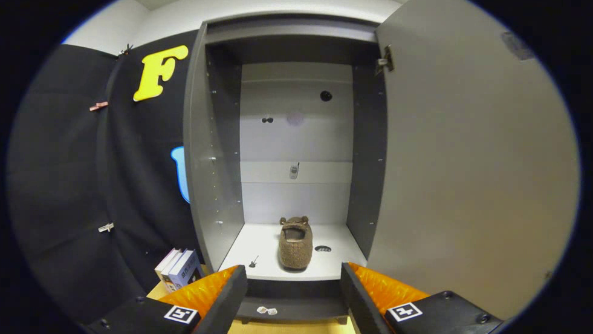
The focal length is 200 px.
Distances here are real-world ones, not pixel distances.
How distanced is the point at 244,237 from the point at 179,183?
1.450ft

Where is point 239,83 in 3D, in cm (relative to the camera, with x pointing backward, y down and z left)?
(-54.0, -29.5, 17.3)

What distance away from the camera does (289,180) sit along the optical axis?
59.7 cm

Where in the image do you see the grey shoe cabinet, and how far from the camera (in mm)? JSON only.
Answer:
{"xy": [212, 140], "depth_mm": 400}

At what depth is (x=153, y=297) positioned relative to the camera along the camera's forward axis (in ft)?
1.46

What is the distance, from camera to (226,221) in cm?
45.8

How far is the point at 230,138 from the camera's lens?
505mm

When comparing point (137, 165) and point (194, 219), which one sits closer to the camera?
point (194, 219)

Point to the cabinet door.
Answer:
(466, 158)

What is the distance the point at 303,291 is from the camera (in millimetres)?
488

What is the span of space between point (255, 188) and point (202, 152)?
0.28 meters

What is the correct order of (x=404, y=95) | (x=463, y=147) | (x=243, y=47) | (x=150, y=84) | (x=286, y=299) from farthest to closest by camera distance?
(x=150, y=84) → (x=286, y=299) → (x=243, y=47) → (x=404, y=95) → (x=463, y=147)

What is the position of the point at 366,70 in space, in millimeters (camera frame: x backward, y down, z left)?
(-420, -281, -173)

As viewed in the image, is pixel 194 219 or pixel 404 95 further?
pixel 194 219

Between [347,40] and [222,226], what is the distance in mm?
572

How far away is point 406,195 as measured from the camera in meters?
0.28

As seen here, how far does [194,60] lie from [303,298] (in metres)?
0.73

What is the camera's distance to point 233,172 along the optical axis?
1.740 feet

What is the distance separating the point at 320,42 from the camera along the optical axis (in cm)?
36.9
